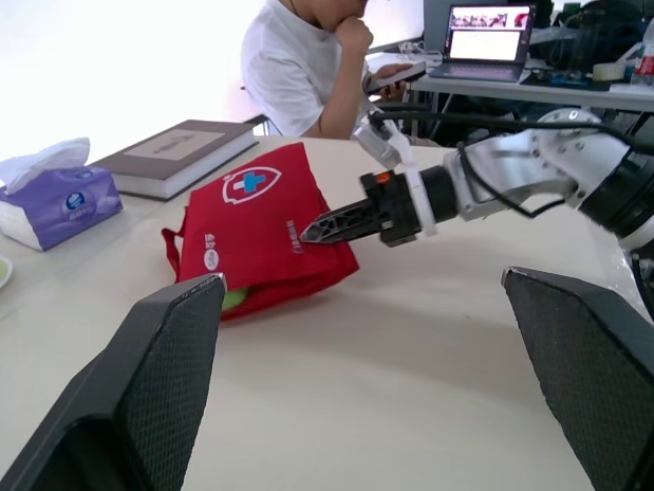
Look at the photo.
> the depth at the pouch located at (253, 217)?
about 0.377 meters
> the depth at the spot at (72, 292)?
about 0.427 meters
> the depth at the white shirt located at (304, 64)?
about 0.986 meters
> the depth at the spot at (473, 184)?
about 0.320 meters
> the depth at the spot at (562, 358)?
about 0.079 meters
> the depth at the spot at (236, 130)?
about 0.754 meters
